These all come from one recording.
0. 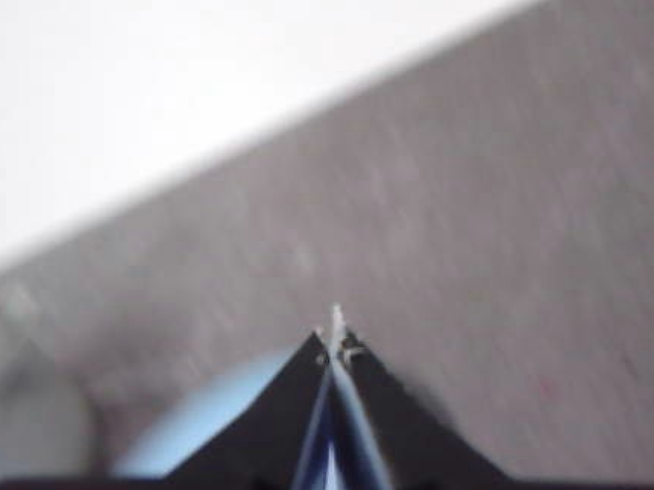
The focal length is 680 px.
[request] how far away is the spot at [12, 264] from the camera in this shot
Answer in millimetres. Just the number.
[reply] 937
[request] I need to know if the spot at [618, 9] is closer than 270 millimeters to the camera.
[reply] nope
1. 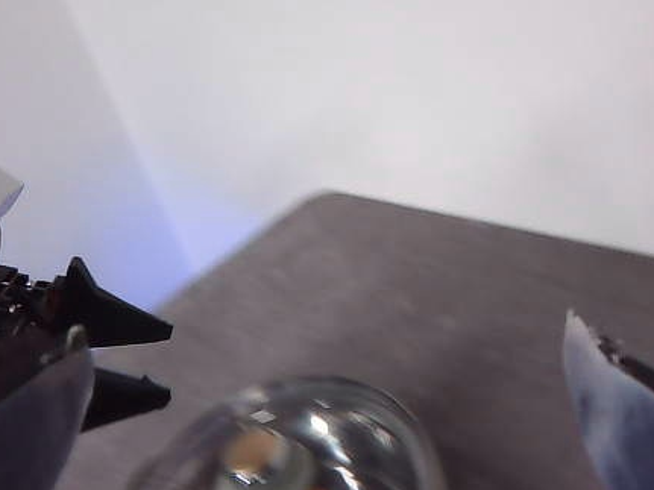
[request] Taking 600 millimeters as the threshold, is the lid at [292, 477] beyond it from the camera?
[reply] nope
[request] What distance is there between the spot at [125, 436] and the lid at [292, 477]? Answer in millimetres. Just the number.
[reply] 415
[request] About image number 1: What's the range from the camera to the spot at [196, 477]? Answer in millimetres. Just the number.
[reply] 567
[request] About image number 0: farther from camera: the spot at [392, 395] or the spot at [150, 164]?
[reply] spot at [150, 164]
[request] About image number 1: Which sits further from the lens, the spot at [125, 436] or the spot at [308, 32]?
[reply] spot at [308, 32]
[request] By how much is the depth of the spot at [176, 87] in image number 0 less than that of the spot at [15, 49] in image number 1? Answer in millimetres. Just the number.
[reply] 495
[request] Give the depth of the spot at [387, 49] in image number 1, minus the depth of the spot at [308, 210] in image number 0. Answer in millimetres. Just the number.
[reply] 301
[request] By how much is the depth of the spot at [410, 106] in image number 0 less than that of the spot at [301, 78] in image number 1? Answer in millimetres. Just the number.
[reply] 379
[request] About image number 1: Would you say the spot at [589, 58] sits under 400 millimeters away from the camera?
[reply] nope
